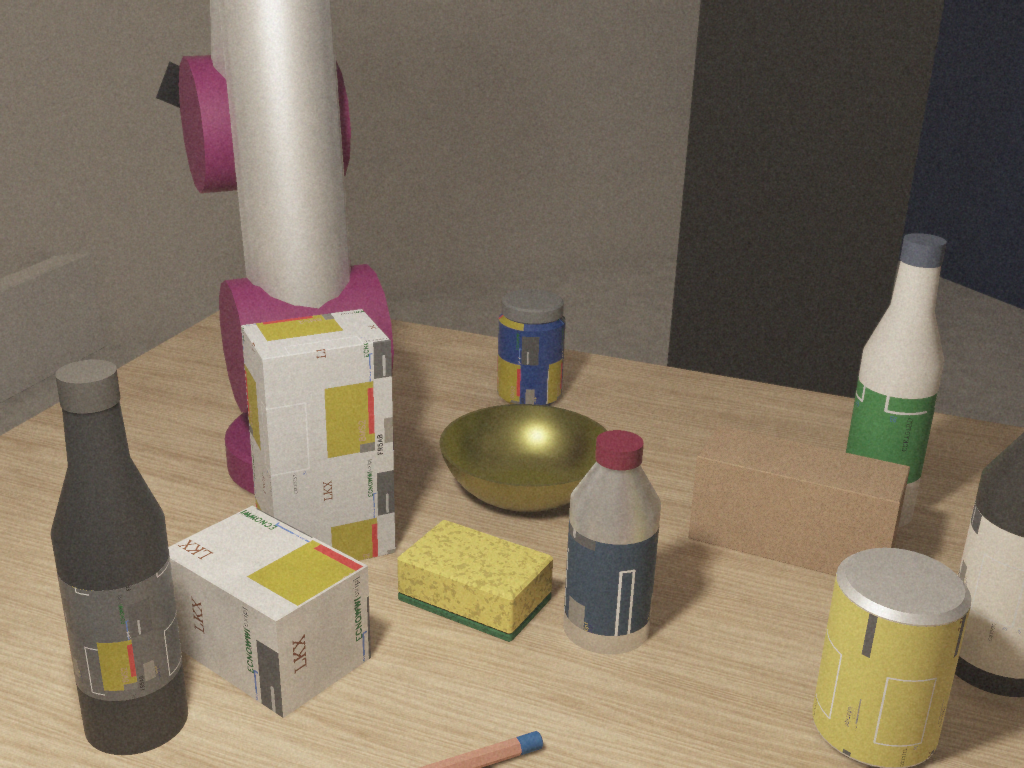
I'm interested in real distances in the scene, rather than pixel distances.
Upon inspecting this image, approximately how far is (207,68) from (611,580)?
50.1 cm

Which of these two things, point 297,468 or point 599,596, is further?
point 297,468

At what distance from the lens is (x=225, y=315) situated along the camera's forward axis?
0.914 m

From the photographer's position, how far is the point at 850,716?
2.144 feet

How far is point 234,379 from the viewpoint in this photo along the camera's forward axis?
3.024 feet

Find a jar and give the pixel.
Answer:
(531, 347)

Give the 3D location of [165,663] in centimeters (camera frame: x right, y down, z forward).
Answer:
(-19.9, 16.0, 64.7)

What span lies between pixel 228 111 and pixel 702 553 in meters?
0.497

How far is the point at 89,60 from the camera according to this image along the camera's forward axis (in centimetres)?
302.0

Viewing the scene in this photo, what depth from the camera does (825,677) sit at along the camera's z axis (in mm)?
669

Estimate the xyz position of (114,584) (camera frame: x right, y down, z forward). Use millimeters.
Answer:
(-214, 108, 607)

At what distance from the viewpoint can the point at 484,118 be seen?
11.998 feet

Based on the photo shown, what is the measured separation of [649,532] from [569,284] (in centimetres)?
325.3

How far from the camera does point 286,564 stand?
2.318 feet

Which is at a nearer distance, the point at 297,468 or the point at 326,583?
the point at 326,583

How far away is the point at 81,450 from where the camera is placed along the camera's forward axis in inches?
23.13

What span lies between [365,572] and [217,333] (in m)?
0.596

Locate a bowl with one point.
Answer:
(521, 454)

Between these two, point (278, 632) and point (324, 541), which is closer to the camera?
point (278, 632)
